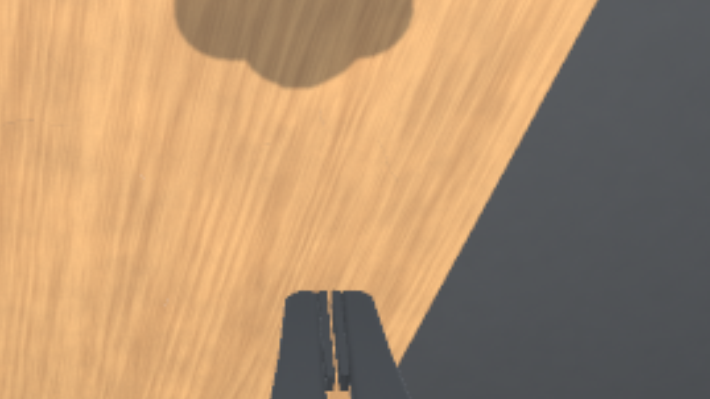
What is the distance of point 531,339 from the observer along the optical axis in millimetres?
1807

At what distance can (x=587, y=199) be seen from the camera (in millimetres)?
1525

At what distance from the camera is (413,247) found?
46.8cm

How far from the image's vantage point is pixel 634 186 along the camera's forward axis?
1.51 metres

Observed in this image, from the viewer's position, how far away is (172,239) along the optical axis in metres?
0.44

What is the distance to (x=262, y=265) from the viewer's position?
466mm

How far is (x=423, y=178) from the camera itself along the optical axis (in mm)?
431
